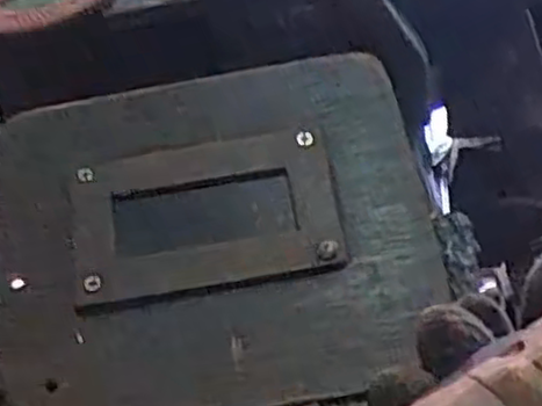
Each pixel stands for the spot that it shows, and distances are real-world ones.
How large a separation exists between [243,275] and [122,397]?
0.265ft

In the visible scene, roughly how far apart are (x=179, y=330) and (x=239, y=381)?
0.039 m

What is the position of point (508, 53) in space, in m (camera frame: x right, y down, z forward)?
(0.145, -0.091, 0.511)

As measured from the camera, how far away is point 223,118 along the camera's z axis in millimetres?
443

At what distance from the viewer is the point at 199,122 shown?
444 mm

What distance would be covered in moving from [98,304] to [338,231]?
123mm

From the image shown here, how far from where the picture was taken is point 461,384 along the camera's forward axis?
0.734 feet

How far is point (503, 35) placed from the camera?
19.90 inches

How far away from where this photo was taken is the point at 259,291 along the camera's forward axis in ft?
1.324

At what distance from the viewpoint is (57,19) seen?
1.548 feet

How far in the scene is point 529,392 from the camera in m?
0.210

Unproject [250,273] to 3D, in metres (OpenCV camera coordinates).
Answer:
(-0.010, 0.034, 0.407)

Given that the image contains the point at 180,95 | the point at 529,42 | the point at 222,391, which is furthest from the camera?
the point at 529,42

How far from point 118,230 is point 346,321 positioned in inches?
4.73

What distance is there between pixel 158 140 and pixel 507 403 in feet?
0.894

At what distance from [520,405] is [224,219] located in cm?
23.1

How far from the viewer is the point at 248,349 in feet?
1.283

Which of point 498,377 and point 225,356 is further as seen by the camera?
point 225,356

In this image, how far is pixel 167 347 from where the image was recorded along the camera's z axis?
39.6 cm

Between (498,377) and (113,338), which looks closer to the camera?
(498,377)

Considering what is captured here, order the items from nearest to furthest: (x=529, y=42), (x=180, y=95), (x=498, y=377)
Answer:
(x=498, y=377) → (x=180, y=95) → (x=529, y=42)

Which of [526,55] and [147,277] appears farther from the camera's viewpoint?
[526,55]

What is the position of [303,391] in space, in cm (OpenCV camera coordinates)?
(1.5, 8.6, 38.3)
